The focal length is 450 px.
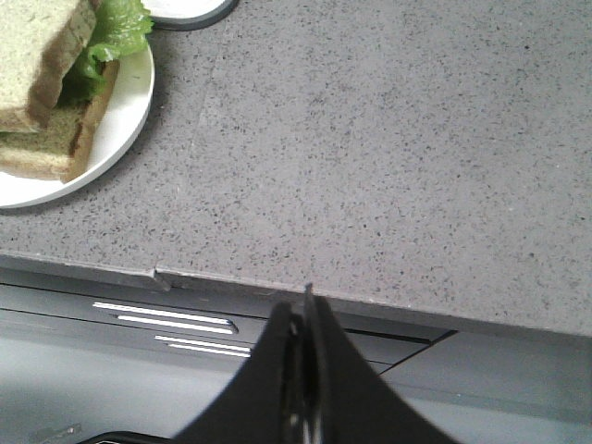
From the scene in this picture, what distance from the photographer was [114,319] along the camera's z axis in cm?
62.8

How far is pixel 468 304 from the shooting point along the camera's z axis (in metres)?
0.274

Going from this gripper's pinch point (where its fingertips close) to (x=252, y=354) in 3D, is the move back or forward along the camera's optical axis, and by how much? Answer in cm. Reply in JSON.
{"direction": "back", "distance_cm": 3.0}

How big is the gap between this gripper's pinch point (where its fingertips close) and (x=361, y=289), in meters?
0.167

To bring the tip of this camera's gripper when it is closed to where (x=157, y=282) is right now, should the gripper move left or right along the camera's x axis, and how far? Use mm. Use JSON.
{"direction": "left", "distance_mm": 91}

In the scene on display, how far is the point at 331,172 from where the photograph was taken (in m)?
0.312

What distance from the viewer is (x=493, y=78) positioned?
0.343 m

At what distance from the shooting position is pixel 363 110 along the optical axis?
0.333 metres

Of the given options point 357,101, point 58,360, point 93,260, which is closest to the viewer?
point 93,260

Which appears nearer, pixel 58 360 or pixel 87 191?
pixel 87 191

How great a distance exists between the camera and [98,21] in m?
0.313

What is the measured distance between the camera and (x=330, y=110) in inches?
13.12

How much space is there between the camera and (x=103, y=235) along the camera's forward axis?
0.295 metres

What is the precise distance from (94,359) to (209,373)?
28.5 centimetres

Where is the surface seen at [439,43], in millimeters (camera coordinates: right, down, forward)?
(115, -131, 358)

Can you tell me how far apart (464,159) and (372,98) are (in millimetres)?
80

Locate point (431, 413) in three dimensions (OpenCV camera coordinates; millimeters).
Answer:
(300, 439, 994)

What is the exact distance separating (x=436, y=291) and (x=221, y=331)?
15.43 inches

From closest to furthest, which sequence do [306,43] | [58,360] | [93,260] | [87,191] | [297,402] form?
1. [297,402]
2. [93,260]
3. [87,191]
4. [306,43]
5. [58,360]

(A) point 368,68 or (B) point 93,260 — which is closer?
(B) point 93,260

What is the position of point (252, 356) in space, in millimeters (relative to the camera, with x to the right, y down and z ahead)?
(-8, 27, 86)

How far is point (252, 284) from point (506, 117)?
0.707ft

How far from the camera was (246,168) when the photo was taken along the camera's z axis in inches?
12.37

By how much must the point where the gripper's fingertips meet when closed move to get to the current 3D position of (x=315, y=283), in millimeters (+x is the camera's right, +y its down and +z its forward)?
(11, 13, 164)

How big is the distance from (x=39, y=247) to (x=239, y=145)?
5.69 inches

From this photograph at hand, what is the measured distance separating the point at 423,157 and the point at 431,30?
0.118 metres
